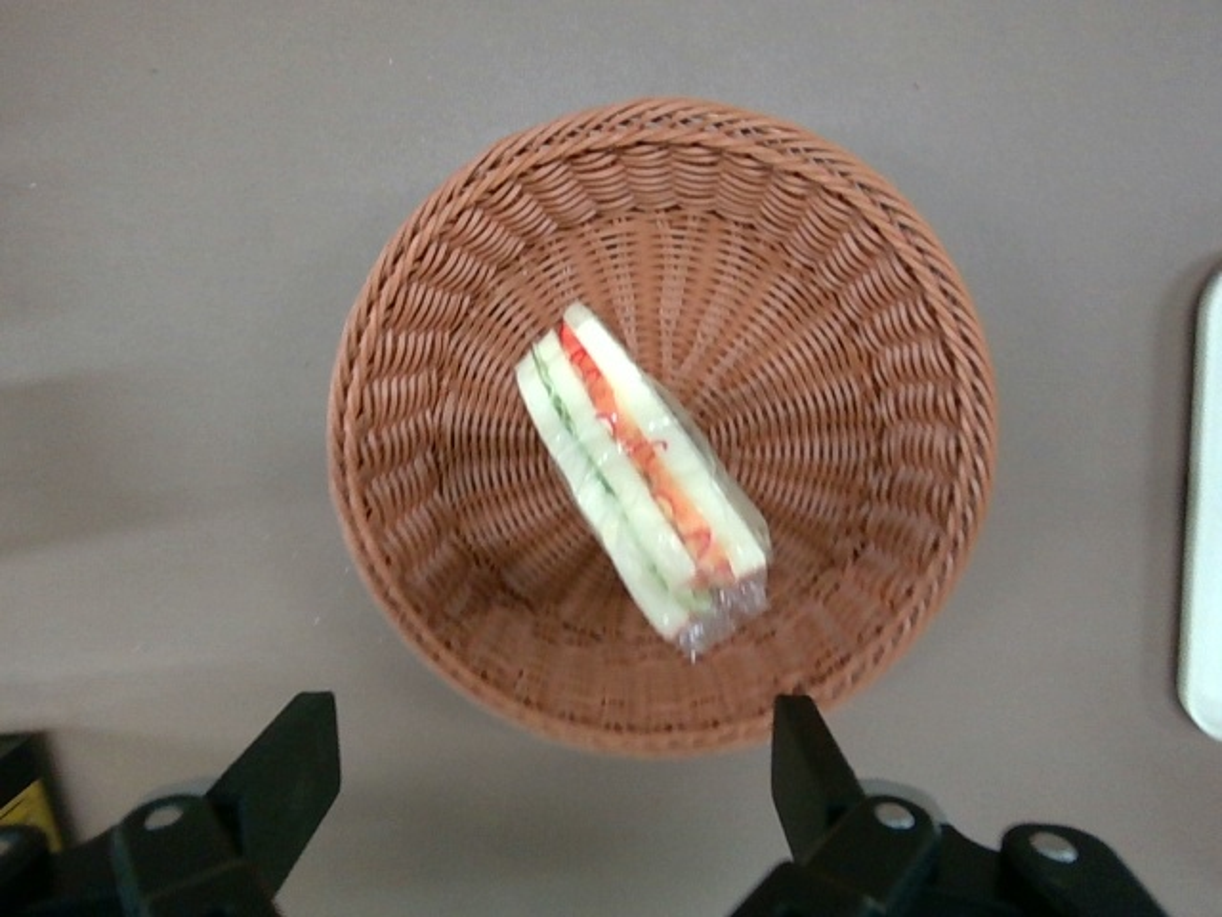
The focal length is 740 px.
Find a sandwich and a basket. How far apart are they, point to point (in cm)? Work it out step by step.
Sandwich: at (640, 469), depth ≈ 28.4 cm
Basket: at (440, 574), depth ≈ 36.4 cm
Offset across the image ≈ 10.9 cm
Depth offset = 36.4 - 28.4 = 8.0 cm
Straight-line distance = sqrt(offset across the image^2 + depth offset^2) = sqrt(10.9^2 + 8.0^2) = 13.5 cm
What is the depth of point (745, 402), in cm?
35.8
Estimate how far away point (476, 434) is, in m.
0.365
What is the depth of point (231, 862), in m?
0.089
